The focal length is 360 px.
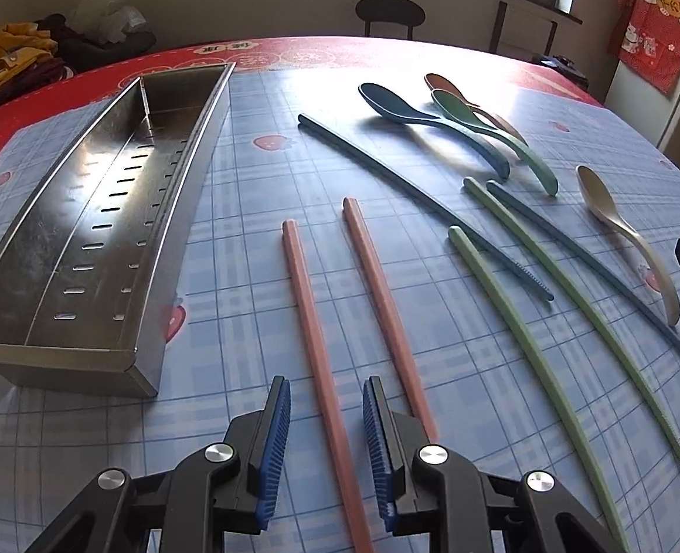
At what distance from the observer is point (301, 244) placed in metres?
0.181

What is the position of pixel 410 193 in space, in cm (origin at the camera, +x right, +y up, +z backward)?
(4.3, 5.1, -21.7)

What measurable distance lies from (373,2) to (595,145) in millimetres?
1025

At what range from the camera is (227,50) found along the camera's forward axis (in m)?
0.440

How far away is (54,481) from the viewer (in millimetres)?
89

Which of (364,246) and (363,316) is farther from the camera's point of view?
(364,246)

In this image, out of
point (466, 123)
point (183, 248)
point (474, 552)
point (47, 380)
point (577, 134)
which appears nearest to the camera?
point (474, 552)

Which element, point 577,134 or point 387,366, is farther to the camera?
point 577,134

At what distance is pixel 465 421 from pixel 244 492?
0.307 ft

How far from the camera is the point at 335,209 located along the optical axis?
20.1cm

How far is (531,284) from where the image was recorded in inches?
6.87

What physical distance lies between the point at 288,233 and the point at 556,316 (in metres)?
0.146

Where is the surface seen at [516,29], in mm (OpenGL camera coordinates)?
(797, 1110, -1189)

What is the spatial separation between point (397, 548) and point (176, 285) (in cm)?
14.1

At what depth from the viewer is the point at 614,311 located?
171 mm

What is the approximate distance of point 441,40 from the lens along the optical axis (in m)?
1.201

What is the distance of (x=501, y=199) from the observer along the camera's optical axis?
8.90 inches

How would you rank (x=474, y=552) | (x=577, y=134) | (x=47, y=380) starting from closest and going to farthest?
(x=474, y=552), (x=47, y=380), (x=577, y=134)

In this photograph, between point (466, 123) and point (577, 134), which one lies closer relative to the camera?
point (466, 123)

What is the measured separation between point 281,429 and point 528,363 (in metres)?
0.114

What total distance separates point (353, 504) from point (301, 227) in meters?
0.135

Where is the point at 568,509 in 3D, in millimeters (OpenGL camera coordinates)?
(48, -47, -51)

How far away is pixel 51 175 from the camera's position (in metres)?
0.149
